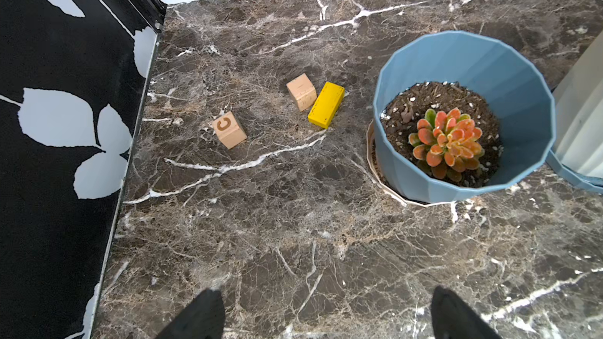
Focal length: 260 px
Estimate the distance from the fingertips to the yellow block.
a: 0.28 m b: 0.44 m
a
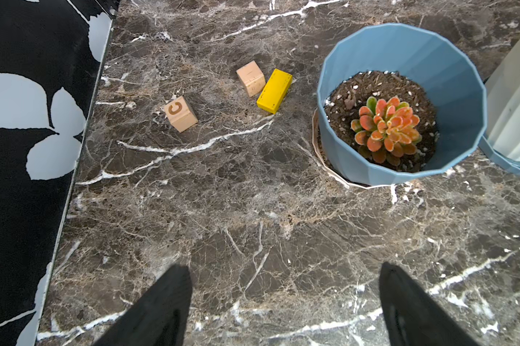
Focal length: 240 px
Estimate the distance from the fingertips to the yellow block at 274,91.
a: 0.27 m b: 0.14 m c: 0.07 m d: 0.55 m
a
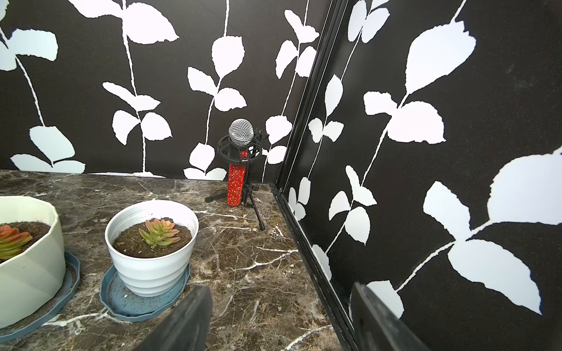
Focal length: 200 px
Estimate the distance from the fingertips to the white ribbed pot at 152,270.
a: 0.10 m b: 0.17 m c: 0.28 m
c
